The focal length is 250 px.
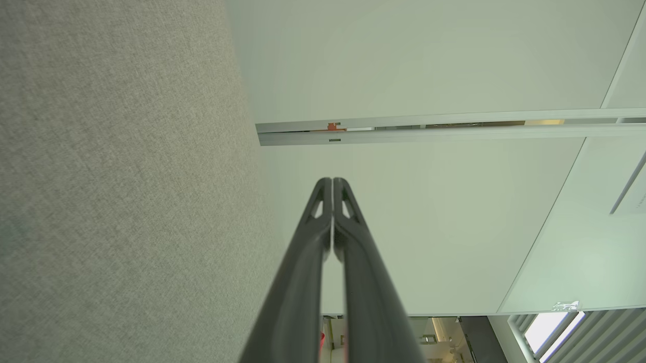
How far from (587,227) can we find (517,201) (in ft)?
1.106

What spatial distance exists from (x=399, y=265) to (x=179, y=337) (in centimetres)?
99.1

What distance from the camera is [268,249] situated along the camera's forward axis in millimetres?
444

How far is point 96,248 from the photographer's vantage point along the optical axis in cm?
14.6

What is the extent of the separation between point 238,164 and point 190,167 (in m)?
0.102

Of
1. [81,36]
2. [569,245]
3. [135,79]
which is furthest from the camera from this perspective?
[569,245]

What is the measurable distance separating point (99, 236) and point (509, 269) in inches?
52.45

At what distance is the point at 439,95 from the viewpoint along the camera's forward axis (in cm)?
66.6

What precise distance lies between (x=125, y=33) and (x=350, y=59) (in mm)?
549

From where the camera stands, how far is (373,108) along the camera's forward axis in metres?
0.695

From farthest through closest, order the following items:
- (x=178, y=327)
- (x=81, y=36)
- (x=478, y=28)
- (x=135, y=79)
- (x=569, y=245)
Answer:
(x=569, y=245)
(x=478, y=28)
(x=178, y=327)
(x=135, y=79)
(x=81, y=36)

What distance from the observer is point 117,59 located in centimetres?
15.7

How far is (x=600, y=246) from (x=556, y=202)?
36.3 cm

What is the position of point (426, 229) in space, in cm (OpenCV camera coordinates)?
(39.3, 18.3, 95.4)

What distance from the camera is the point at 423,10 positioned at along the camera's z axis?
0.558 m

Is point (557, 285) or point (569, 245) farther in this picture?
point (557, 285)

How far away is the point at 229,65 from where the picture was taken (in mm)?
322

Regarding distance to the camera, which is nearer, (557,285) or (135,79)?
(135,79)

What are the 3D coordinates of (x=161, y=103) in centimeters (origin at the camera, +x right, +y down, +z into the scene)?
(-12.9, -6.3, 19.7)

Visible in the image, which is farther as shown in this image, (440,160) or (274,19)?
(440,160)

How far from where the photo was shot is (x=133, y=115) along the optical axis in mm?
171

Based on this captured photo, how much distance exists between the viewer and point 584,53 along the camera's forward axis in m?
0.583

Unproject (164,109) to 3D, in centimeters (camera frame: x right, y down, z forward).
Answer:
(-12.8, -5.8, 20.0)
